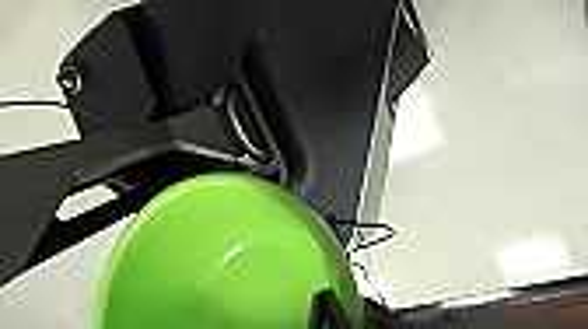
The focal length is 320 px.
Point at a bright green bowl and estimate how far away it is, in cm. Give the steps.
Position in the image: (229, 253)
Opposite edges: (113, 252), (341, 252)
Size in pixels = 341 - 113 = 228 px
Physical size ≈ 12.6 cm
Depth = focal length · physical size / size in pixels = 320 · 12.6 / 228 = 17.7 cm
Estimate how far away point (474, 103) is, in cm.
66.6
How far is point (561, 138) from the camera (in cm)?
63.4
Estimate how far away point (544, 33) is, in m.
0.602
